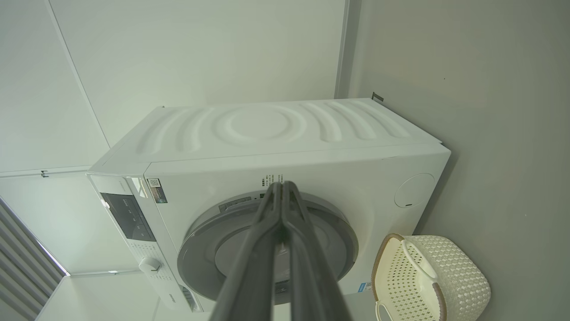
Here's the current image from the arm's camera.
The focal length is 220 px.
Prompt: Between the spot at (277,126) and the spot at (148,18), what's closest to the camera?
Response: spot at (277,126)

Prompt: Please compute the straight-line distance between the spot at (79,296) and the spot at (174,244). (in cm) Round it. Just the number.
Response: 138

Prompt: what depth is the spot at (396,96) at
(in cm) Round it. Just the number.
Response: 74

